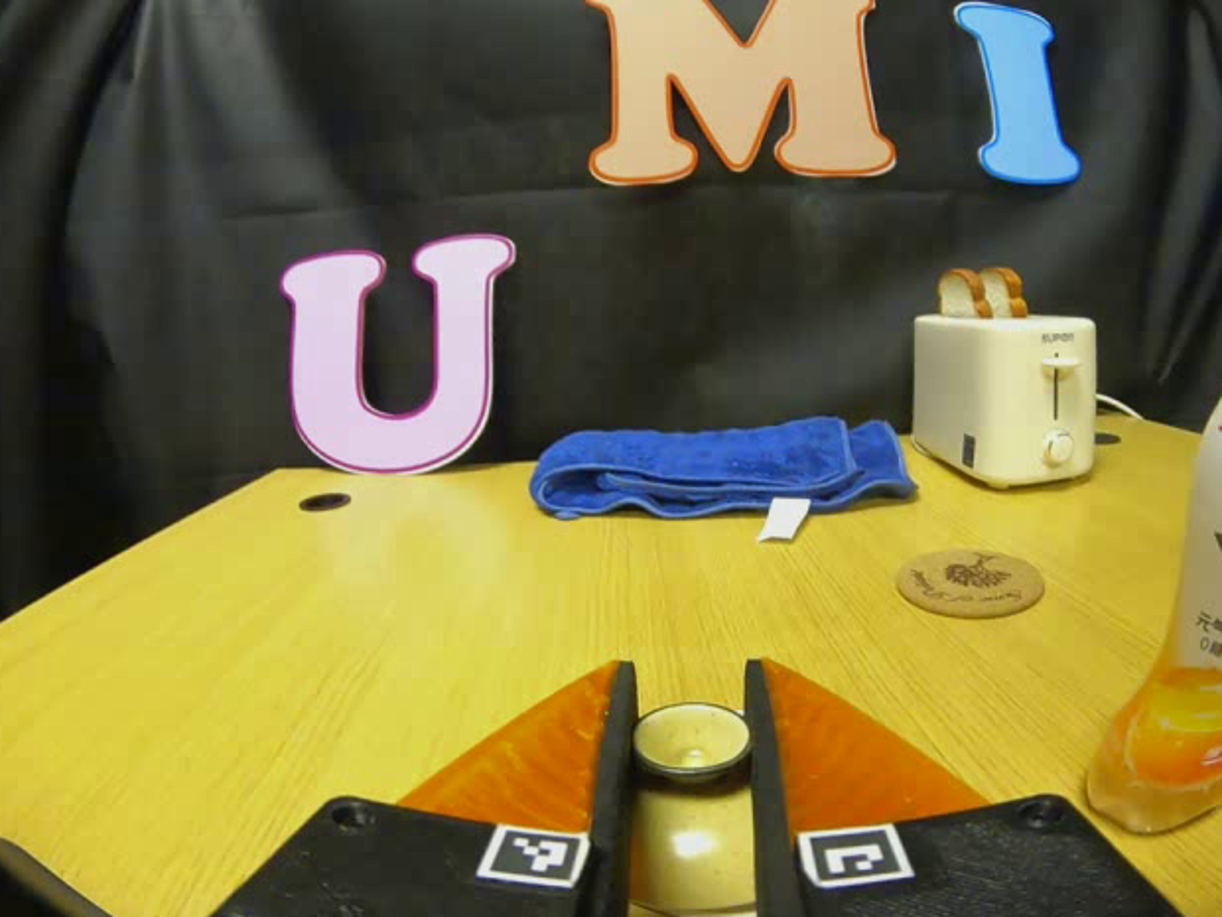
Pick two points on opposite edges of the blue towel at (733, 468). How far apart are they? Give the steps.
True span: about 34.2 cm
Edges: (530, 481), (902, 458)
Span in the image = sqrt((902 - 530)^2 + (481 - 458)^2) = 373 px
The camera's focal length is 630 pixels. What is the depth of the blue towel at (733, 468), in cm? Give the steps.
Distance = focal length * true span / span in the image = 630 * 34.2 / 373 = 57.8 cm
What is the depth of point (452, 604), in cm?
33.3
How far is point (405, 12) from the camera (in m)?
0.60
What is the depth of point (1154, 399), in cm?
70.8
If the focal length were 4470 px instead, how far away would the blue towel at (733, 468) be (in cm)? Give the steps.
Distance = focal length * true span / span in the image = 4470 * 34.2 / 373 = 409.8 cm
